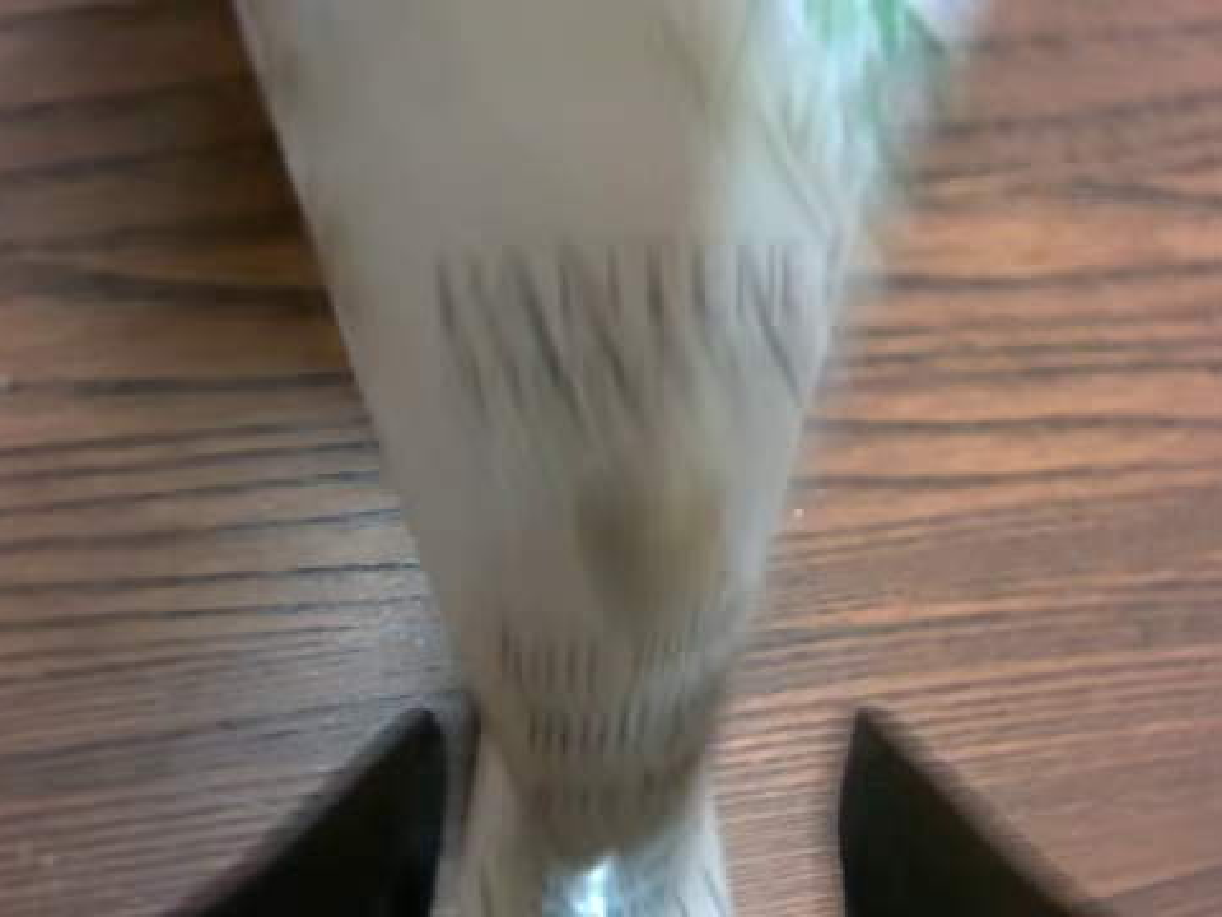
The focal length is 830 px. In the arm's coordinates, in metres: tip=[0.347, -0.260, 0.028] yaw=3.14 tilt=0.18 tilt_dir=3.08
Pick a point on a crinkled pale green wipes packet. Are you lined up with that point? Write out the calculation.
Crinkled pale green wipes packet: pixel (586, 166)
Going straight down, the gripper lands at: (599, 666)
Offset right in the image ≈ 0.000 m
Offset up in the image ≈ 0.062 m
Image right, in the arm's axes = (cos(yaw), sin(yaw)) = (cos(3.14), sin(3.14)) = (-1.000, 0.002)
Image up, in the arm's axes = (-sin(yaw), cos(yaw)) = (-0.002, -1.000)
Move = offset right × image right + offset up × image up = 0.000 × (-1.000, 0.002) + 0.062 × (-0.002, -1.000) = (0.000, -0.062) m
New position = tip + move = (0.347, -0.260) + (0.000, -0.062) = (0.347, -0.322) m
Distance to move = √(0.000² + (-0.062)²) = 0.062 m
Lined up (within 0.02 m)? 0.062 ≥ 0.02, so no
